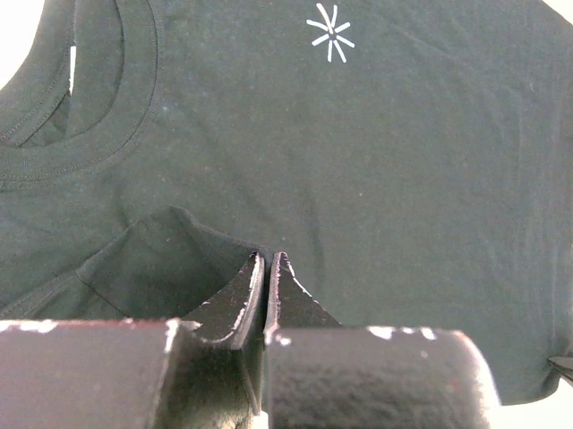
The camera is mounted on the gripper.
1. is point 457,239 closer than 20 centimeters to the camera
no
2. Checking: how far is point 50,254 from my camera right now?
approx. 21.4 centimeters
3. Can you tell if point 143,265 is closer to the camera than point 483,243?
yes
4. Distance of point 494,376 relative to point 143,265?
approx. 41.3 centimeters
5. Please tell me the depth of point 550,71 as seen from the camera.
approx. 49.0 centimeters
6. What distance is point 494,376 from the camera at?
approx. 40.9 centimeters
